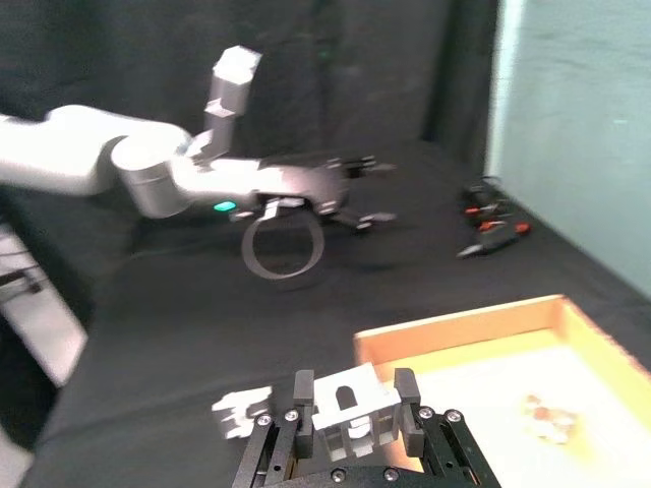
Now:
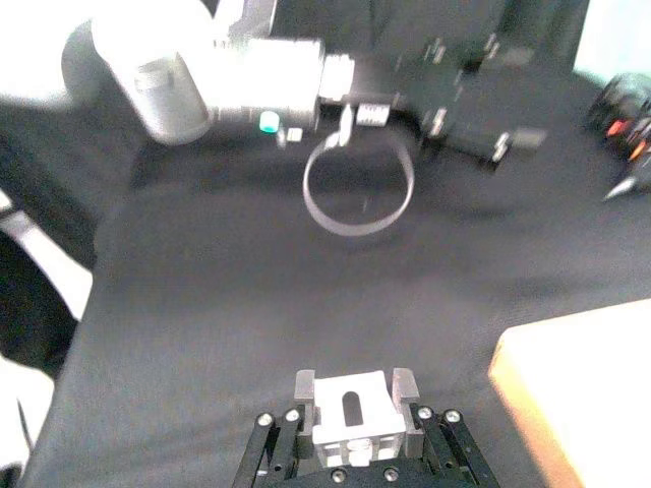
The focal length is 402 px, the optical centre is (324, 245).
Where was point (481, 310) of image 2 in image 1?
[364, 328]
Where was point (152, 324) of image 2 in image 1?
[139, 340]
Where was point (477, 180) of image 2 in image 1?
[379, 245]
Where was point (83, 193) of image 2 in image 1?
[78, 261]
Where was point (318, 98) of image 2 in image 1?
[257, 192]
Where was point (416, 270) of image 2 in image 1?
[325, 304]
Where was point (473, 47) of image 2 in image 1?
[355, 164]
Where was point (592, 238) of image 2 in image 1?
[448, 282]
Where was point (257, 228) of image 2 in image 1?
[219, 278]
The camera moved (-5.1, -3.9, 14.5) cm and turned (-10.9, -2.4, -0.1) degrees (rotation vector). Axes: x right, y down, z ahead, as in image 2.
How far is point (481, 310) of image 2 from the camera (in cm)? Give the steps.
Same point in image 1: (364, 328)
Lens distortion: small
Without the rotation = (364, 328) rotated by (10.9, 2.4, 0.1) degrees = (380, 251)
Disparity in x = 380 − 481 = -101 px
Pixels from centre = 380 − 324 = 56 px
Depth = (focal length × move right − pixels from centre × move ahead) / disparity = (402 × (-5.1) − 56 × 14.5) / (-101) = (-2050.2 − 812) / (-101) = -2862.2 / (-101) = 28.3 cm
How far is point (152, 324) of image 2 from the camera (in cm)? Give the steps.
Same point in image 1: (139, 340)
Lens distortion: small
Without the rotation = (139, 340) rotated by (10.9, 2.4, 0.1) degrees = (163, 261)
Disparity in y = 261 − 324 = -63 px
Pixels from centre = 261 − 245 = 16 px
Depth = (focal length × move down − pixels from centre × move ahead) / disparity = (402 × (-3.9) − 16 × 14.5) / (-63) = (-1567.8 − 232) / (-63) = -1799.8 / (-63) = 28.6 cm
